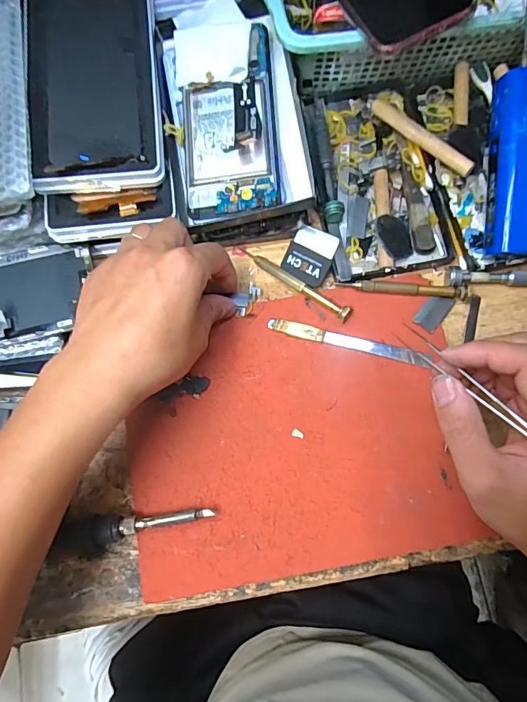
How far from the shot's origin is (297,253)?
1.167 ft

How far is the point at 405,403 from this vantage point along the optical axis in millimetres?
325

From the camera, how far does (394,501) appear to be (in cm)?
30.9

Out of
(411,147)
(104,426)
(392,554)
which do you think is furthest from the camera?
(411,147)

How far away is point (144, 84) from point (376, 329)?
25.8cm

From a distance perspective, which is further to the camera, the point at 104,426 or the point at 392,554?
the point at 392,554

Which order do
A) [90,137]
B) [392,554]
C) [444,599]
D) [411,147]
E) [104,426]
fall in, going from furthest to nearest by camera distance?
[444,599] → [411,147] → [90,137] → [392,554] → [104,426]

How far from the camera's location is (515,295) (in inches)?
13.76

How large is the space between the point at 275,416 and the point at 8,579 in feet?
0.617

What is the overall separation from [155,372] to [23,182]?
171 mm

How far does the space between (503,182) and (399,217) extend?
7.7 centimetres

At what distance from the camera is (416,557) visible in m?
0.304

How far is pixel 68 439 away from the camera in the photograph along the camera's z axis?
0.746 feet

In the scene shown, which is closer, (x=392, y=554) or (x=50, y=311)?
(x=392, y=554)

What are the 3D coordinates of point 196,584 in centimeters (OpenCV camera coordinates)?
(-4.6, 16.4, 30.3)

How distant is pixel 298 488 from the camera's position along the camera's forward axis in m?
0.316

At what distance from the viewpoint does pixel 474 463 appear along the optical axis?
0.235 meters

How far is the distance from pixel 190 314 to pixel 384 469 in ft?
0.583

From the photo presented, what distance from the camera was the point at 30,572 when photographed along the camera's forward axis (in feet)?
0.761

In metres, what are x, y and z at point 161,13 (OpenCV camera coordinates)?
(-0.084, -0.279, 0.375)

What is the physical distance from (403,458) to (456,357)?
101mm

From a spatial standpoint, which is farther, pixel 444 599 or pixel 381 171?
pixel 444 599

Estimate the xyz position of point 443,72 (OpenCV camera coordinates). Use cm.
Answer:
(15.4, -23.7, 37.8)
